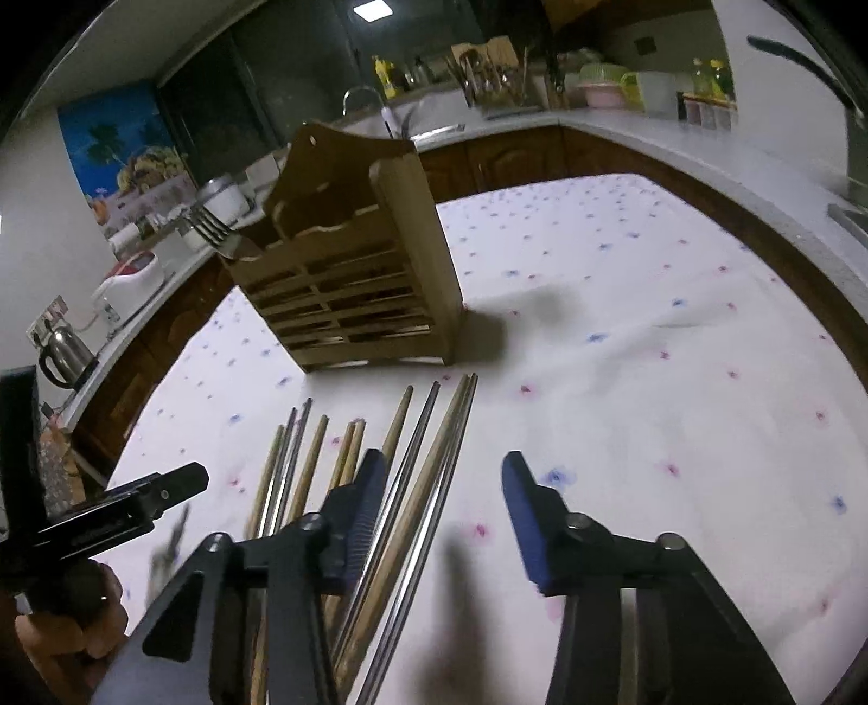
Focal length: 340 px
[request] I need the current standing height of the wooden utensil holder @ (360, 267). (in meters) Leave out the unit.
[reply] 0.162
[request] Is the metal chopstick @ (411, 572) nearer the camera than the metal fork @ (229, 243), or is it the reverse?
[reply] metal chopstick
